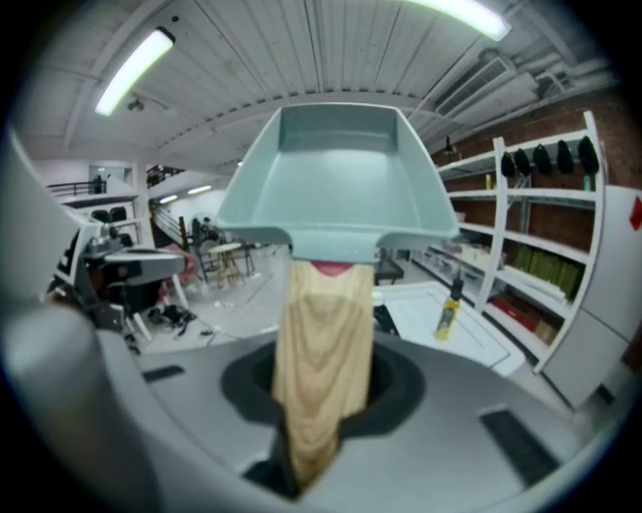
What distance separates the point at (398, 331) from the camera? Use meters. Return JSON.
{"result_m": 0.36}
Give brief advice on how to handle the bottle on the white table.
Grip its body gently, keep upright
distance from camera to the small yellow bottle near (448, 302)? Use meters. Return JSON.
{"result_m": 0.36}
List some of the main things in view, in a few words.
dustpan-like scoop, bottle, shelves, table, ceiling lights
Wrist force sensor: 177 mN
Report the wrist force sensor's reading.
177 mN
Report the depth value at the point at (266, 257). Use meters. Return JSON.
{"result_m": 4.21}
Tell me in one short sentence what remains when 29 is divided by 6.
The remainder is 5.
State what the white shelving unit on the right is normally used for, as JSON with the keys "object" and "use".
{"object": "white shelving unit", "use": "storing and organizing items"}
